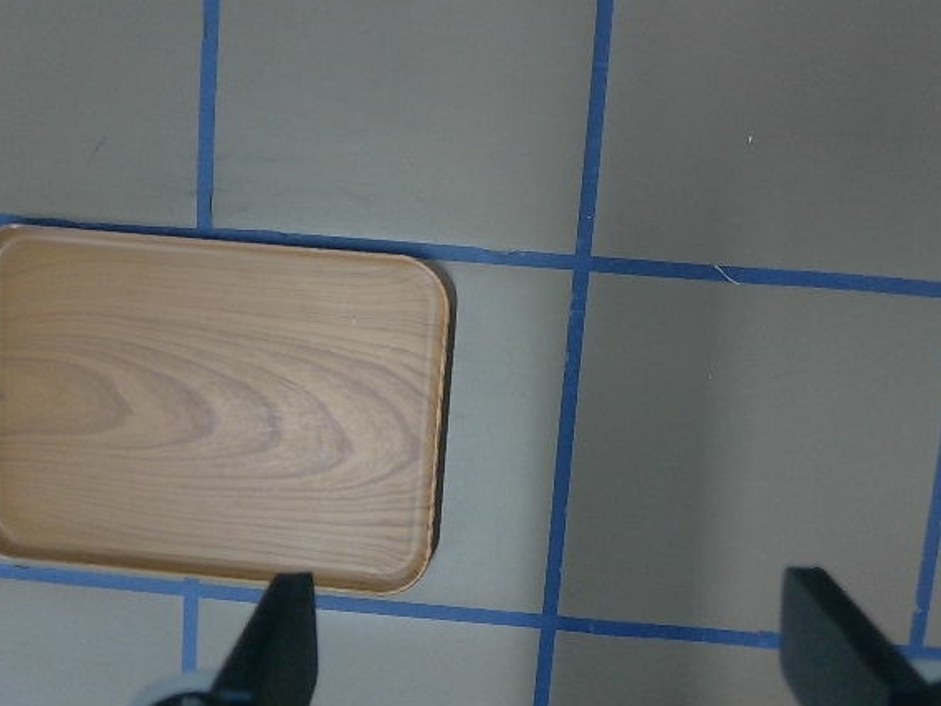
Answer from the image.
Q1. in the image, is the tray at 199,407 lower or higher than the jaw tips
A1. higher

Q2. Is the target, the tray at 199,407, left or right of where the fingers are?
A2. left

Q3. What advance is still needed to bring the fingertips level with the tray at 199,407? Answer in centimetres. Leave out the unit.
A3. 34.0

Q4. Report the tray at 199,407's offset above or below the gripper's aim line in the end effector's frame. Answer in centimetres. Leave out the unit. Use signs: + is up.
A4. -4.2

